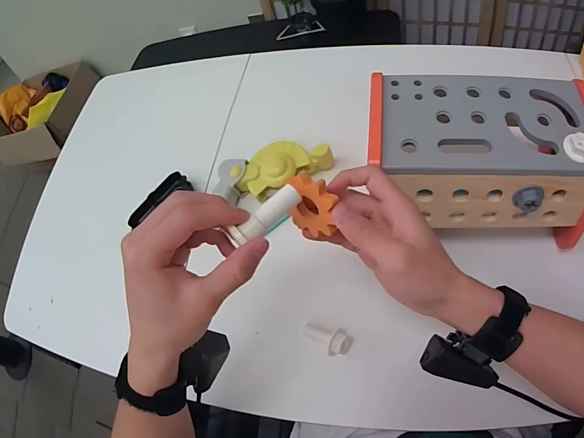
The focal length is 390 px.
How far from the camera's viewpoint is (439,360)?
296mm

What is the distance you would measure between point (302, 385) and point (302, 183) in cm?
26.4

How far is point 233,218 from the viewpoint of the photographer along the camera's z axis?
10.38 inches

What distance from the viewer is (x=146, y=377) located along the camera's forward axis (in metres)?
0.26

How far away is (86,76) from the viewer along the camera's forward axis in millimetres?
1627

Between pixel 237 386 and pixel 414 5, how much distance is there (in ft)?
4.11

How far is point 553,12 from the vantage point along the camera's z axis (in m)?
0.97

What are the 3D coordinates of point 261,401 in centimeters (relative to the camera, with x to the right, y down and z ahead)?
(-4.2, 22.5, 43.8)

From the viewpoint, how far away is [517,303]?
25.3cm

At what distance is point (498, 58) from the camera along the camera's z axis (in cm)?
56.7

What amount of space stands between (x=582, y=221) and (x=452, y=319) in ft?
0.71

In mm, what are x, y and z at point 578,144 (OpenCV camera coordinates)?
(267, -66, 283)

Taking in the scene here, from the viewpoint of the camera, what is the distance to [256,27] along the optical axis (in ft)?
4.40

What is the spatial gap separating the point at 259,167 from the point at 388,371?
1.010 ft

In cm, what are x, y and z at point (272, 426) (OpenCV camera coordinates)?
(-4.2, 36.8, 61.2)

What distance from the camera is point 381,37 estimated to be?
1.15 metres
